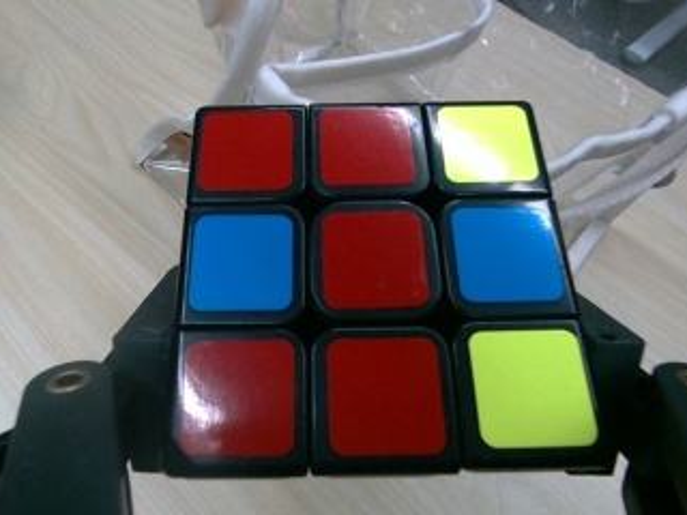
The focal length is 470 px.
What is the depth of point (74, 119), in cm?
31.7
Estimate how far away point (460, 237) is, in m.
0.062
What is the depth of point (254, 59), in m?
0.169
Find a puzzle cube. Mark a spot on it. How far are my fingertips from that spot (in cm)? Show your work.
Where the fingertips would meet: at (351, 284), depth ≈ 11.2 cm
Puzzle cube: at (381, 284), depth ≈ 6.0 cm
Forward = object depth - fingertip depth = 6.0 - 11.2 = -5.2 cm
Right of the fingertips ≈ 0.0 cm
Down from the fingertips ≈ -0.3 cm
Straight-line distance = √(forward² + right² + down²) = √((-5.2)² + 0.0² + (-0.3)²) = 5.2 cm
